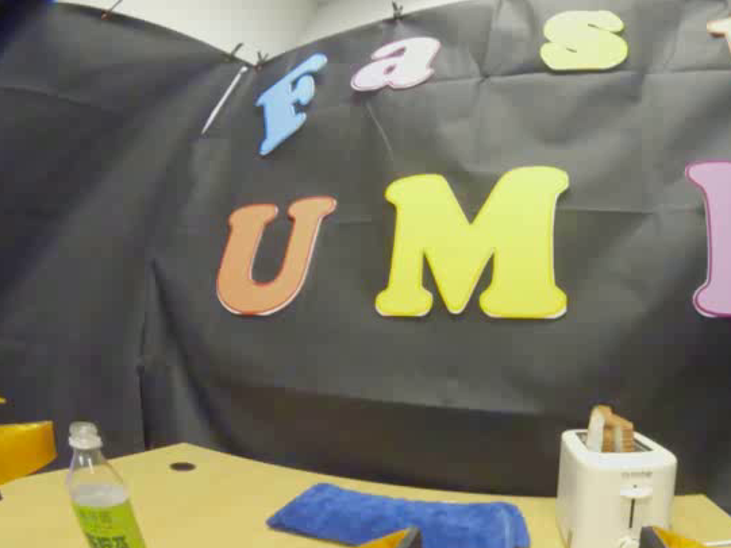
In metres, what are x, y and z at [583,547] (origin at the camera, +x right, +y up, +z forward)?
(0.216, -0.348, 0.347)

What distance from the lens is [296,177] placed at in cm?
100.2

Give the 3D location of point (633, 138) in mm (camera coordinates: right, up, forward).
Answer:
(441, 299, 636)

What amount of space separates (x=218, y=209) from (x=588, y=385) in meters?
0.989

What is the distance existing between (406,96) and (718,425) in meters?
0.977

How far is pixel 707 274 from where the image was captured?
0.489 meters

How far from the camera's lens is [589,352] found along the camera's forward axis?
0.577 meters

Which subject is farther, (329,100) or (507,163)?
(329,100)

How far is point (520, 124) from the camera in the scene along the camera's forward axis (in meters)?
0.770

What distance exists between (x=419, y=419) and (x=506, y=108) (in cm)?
69.4

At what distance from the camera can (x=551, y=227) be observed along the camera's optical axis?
2.191ft

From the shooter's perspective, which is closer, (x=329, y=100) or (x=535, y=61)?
(x=535, y=61)

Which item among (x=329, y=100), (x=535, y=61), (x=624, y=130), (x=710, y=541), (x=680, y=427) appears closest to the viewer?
(x=710, y=541)

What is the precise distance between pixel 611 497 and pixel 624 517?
0.034 metres

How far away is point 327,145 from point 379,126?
5.28 inches

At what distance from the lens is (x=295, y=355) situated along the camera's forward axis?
0.831 m

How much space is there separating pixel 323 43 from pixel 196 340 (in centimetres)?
102.0

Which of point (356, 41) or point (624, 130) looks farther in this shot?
point (356, 41)

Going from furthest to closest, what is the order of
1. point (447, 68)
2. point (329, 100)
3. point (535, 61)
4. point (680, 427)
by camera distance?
point (329, 100) → point (447, 68) → point (535, 61) → point (680, 427)

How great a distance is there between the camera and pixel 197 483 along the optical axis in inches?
26.23

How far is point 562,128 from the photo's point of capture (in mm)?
720

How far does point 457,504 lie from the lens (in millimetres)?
549

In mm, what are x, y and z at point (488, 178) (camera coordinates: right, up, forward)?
(212, 202, 760)
